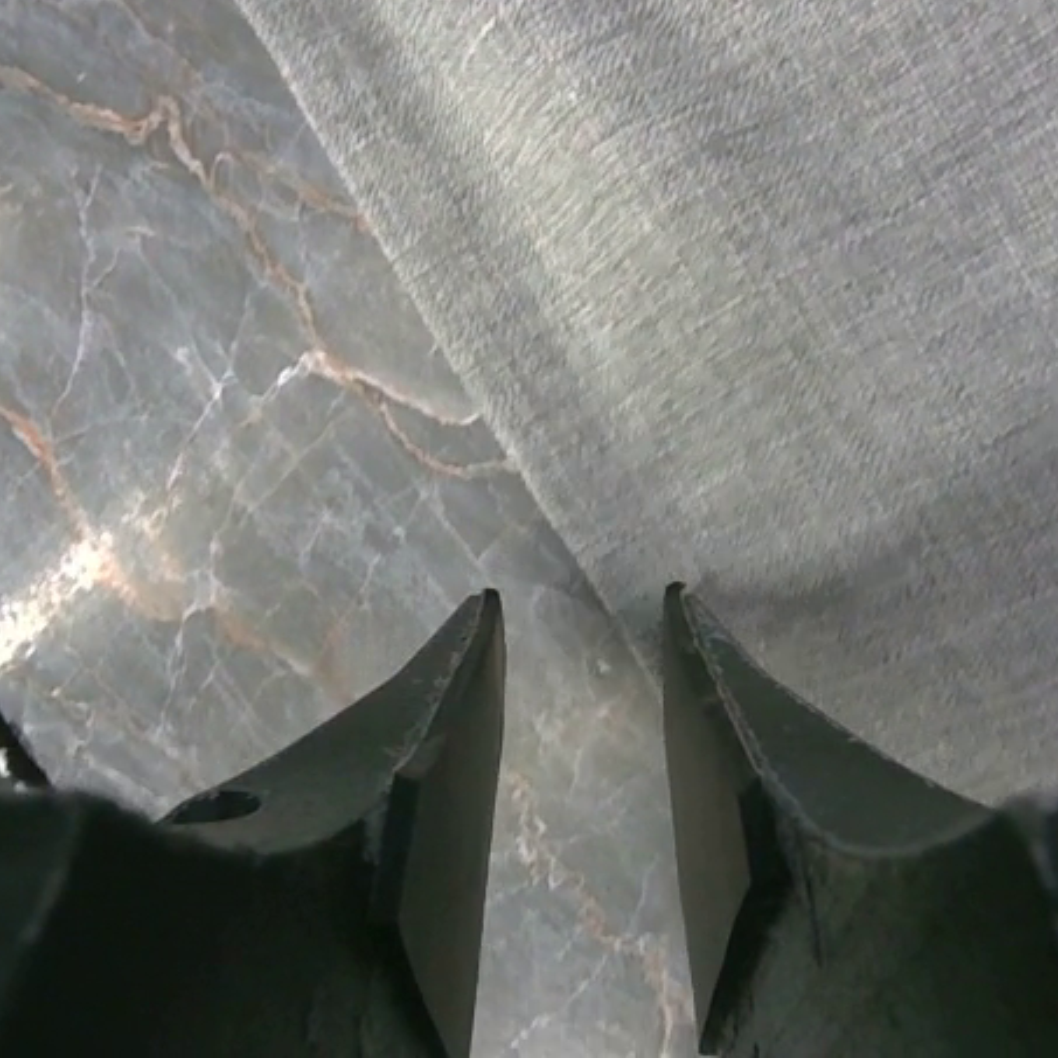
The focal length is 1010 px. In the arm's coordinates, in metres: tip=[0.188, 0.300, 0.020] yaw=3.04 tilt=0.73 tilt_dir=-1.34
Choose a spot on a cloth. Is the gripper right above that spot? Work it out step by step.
Cloth: at (993, 274)
Going straight down, the gripper lands at: (603, 592)
Error right in the image: about 0.054 m
Error up in the image: about 0.049 m
Image right, in the arm's axes = (cos(yaw), sin(yaw)) = (cos(3.04), sin(3.04)) = (-0.995, 0.101)
Image up, in the arm's axes = (-sin(yaw), cos(yaw)) = (-0.101, -0.995)
Move = error right * image right + error up * image up = 0.054 * (-0.995, 0.101) + 0.049 * (-0.101, -0.995) = (-0.059, -0.043) m
New position = tip + move = (0.188, 0.300) + (-0.059, -0.043) = (0.129, 0.257) m
Distance to move = sqrt((-0.059)^2 + (-0.043)^2) = 0.073 m
Lined up (within 0.02 m)? 0.073 >= 0.02, so no
